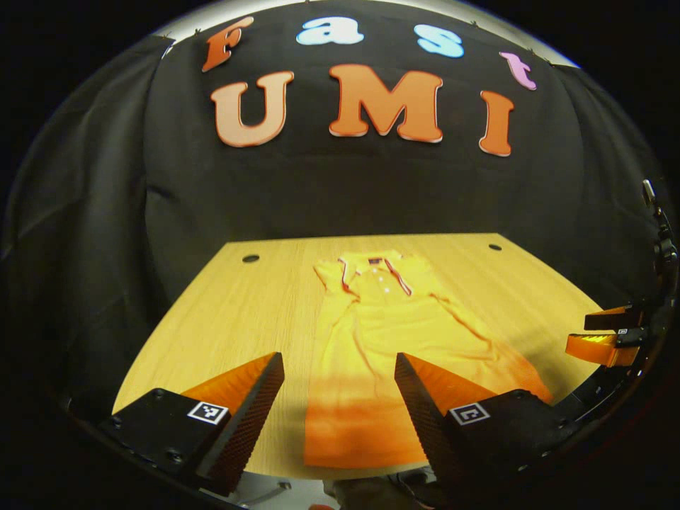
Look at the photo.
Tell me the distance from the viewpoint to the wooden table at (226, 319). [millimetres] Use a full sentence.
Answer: The wooden table at (226, 319) is at a depth of 401 millimetres.
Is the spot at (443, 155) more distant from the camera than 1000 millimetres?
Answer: no
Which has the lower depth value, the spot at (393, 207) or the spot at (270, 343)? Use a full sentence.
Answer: Looking at the spot at (393, 207) and the spot at (270, 343), the camera sits closer to the spot at (270, 343).
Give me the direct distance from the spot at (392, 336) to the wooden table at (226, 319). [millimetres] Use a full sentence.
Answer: The 3D distance between the spot at (392, 336) and the wooden table at (226, 319) comes to 322 millimetres.
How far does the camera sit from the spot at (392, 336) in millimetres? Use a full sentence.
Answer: Measured from the camera, the spot at (392, 336) is 353 millimetres away.
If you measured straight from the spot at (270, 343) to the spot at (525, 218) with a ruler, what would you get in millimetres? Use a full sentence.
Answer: The actual distance between the spot at (270, 343) and the spot at (525, 218) is close to 1208 millimetres.
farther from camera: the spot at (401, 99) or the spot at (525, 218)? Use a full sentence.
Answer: Comparing how far the spot at (401, 99) and the spot at (525, 218) are from the camera, the farther is the spot at (525, 218).
